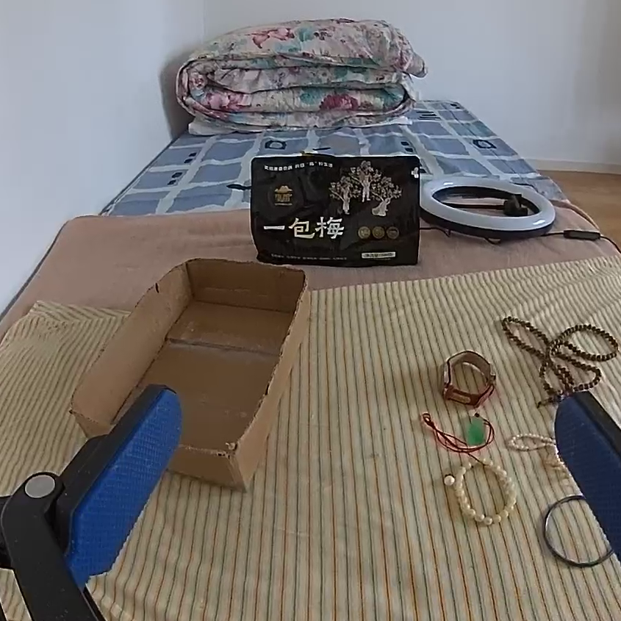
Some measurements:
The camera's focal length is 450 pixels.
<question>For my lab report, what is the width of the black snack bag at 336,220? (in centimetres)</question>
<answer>Roughly 15cm.</answer>
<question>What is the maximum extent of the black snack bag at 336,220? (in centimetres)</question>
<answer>Roughly 23cm.</answer>
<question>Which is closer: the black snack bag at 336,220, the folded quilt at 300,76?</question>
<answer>The black snack bag.</answer>
